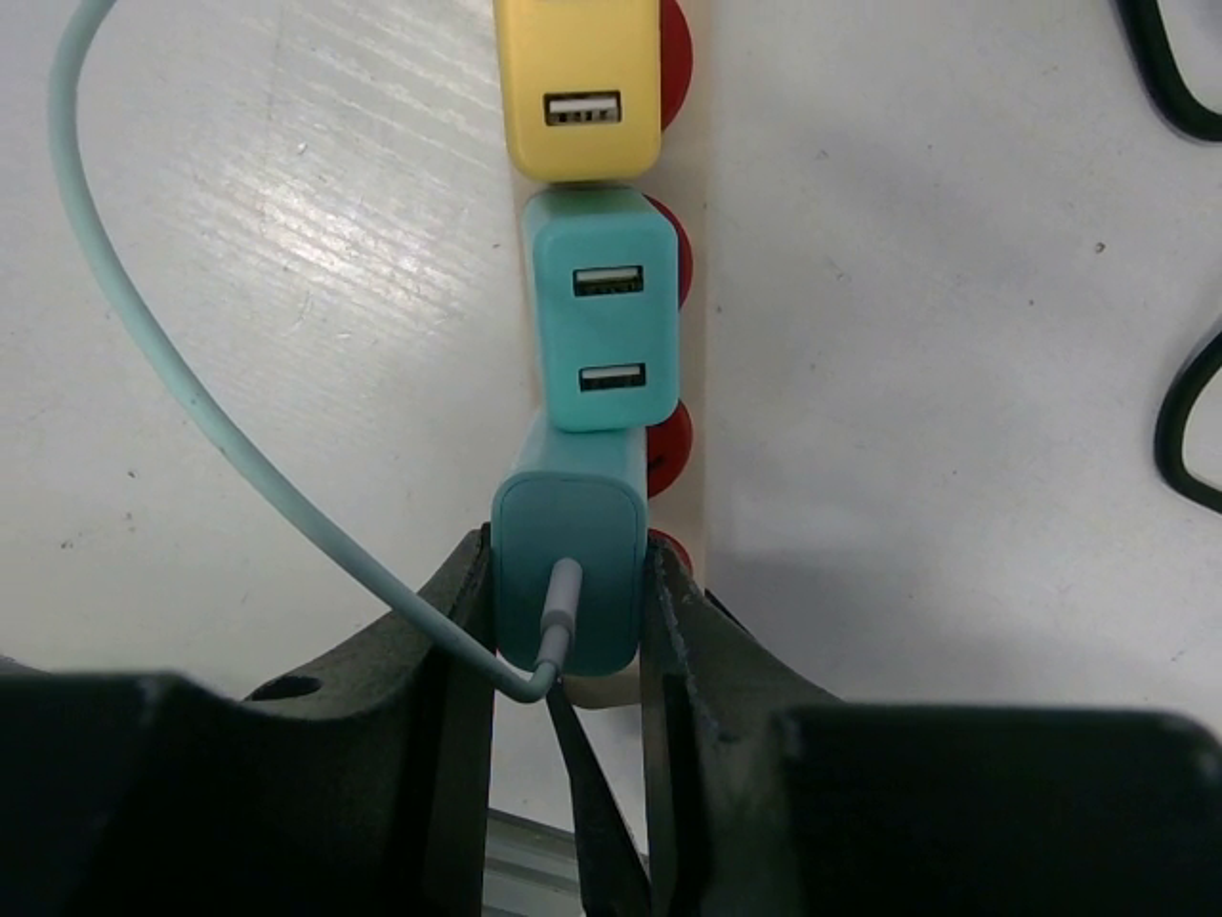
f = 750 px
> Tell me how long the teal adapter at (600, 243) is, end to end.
around 1.7 inches
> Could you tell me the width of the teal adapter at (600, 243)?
It's about 0.9 inches across.
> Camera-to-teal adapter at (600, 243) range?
The camera is 4.7 inches from the teal adapter at (600, 243).
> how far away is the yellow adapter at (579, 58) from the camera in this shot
The depth is 4.6 inches.
